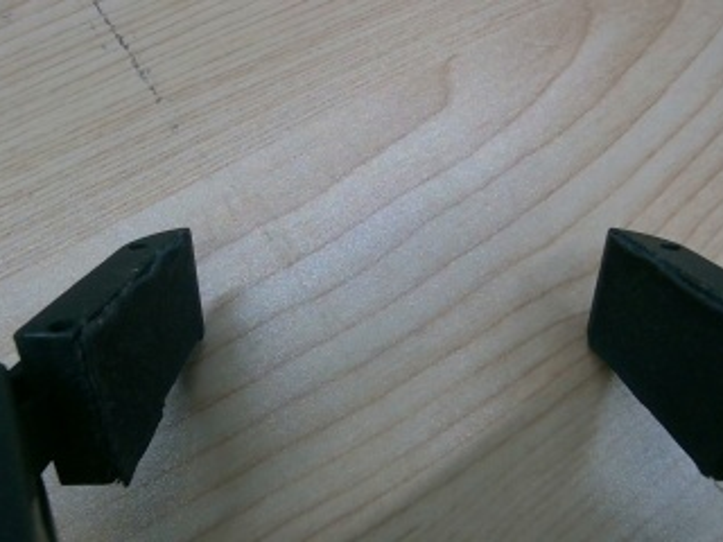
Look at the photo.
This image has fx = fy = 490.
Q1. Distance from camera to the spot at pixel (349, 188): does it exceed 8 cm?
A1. yes

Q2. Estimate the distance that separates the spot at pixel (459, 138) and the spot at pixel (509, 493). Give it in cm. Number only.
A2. 8.4

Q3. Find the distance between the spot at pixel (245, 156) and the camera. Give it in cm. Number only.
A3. 12.4

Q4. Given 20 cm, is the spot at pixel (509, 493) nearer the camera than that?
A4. yes

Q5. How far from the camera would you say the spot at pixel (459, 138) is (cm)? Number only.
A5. 12.6

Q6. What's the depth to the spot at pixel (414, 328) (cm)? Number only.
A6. 10.8

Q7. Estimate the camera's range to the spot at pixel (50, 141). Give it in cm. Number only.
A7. 12.5

